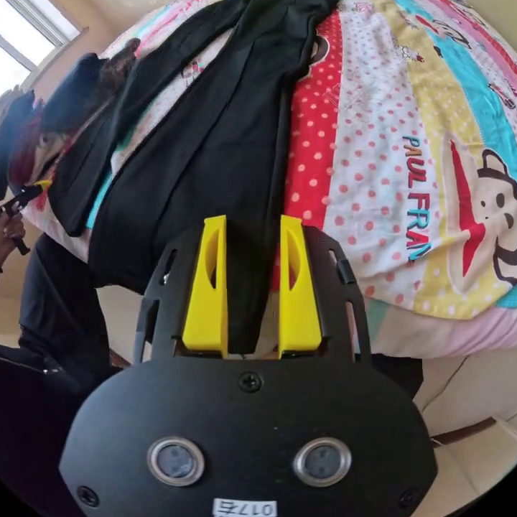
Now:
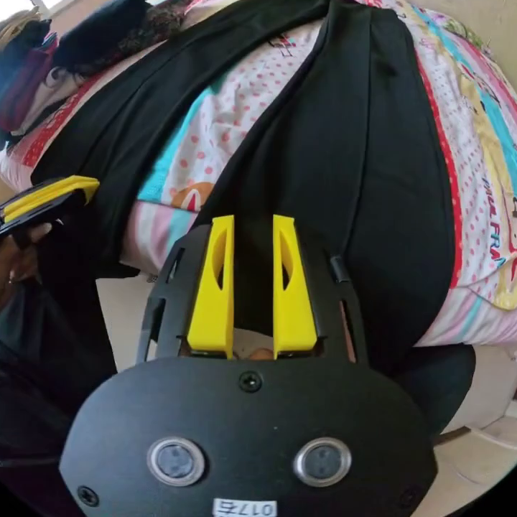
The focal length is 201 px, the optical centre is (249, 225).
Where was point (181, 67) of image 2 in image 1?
[114, 117]
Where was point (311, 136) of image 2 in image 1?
[172, 156]
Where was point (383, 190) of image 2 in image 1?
[216, 188]
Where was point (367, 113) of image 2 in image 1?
[230, 114]
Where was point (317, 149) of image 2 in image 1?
[172, 167]
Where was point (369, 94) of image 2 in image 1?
[243, 90]
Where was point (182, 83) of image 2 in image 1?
[111, 134]
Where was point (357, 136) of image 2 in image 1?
[209, 142]
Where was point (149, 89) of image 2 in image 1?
[96, 141]
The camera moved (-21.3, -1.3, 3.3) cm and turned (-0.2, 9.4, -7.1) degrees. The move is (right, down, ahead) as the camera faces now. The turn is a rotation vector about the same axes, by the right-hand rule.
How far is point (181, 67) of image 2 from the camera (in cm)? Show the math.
Same point in image 1: (114, 117)
Lens distortion: too large to triangulate
Depth ~ 27.4 cm
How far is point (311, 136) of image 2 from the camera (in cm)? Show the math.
Same point in image 1: (172, 156)
Lens distortion: too large to triangulate
Depth ~ 21.5 cm
